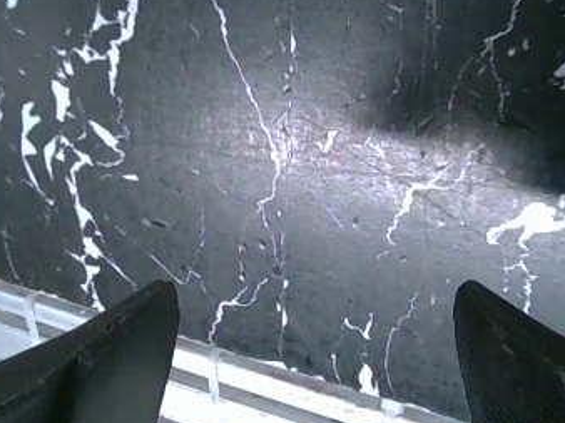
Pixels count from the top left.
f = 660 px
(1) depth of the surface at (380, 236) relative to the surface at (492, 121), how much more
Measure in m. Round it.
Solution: Approx. 0.03 m.
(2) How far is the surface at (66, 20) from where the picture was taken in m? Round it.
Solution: Approx. 0.22 m.
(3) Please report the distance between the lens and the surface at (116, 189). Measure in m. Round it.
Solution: Approx. 0.24 m.
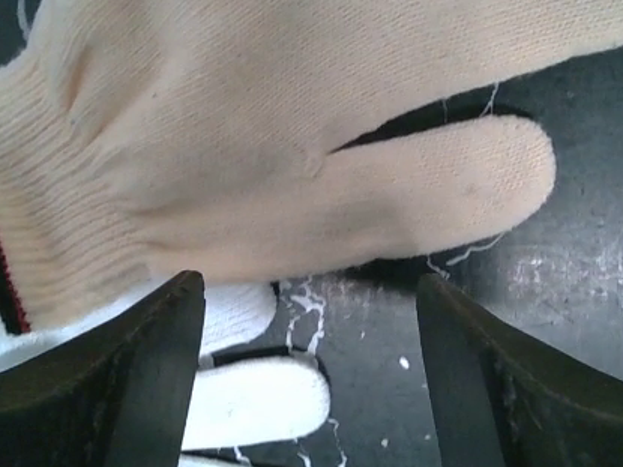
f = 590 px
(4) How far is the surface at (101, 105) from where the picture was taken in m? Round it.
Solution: Approx. 0.15 m.
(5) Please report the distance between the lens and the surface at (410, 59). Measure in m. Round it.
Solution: Approx. 0.14 m.
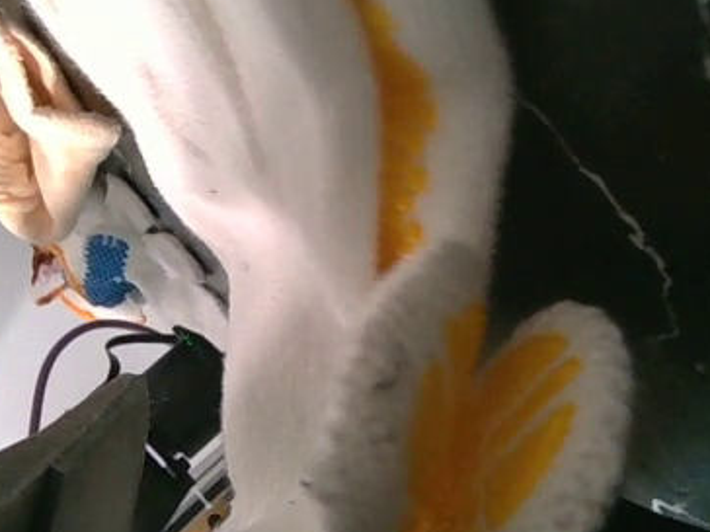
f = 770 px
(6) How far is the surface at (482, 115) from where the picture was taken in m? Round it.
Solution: Approx. 0.08 m.
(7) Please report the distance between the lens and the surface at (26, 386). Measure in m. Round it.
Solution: Approx. 0.74 m.
